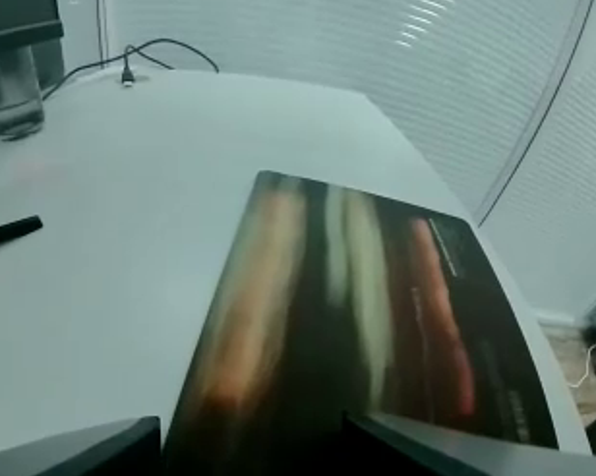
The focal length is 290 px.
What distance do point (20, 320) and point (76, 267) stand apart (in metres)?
0.042

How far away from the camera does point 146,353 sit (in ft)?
0.364

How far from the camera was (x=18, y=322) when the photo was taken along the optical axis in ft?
0.332

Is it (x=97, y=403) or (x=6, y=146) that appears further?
(x=6, y=146)

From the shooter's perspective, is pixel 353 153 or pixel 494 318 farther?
pixel 353 153

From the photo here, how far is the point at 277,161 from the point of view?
28.0 centimetres

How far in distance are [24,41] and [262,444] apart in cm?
31.3

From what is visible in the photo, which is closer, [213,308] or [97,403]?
[97,403]

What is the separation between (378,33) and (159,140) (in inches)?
22.91

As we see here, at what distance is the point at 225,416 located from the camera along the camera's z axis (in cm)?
9.7

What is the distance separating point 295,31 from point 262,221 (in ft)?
1.958

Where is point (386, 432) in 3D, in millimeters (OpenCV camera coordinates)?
(27, 54, 72)

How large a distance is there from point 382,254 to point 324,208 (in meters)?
0.058

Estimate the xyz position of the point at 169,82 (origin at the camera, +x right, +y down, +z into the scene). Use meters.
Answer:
(-0.226, -0.292, 0.478)

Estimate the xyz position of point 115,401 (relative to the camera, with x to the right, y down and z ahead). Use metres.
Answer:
(-0.072, 0.065, 0.091)

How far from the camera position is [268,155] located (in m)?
0.286

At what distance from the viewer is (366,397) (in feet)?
0.378

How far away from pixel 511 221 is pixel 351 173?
0.953m

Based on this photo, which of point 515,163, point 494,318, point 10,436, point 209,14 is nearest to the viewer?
point 10,436

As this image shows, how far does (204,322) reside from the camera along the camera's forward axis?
130 millimetres

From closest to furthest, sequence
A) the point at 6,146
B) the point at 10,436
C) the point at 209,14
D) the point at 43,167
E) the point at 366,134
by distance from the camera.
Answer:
the point at 10,436 → the point at 43,167 → the point at 6,146 → the point at 366,134 → the point at 209,14

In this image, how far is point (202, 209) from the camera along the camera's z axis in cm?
19.8

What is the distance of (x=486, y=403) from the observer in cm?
12.3
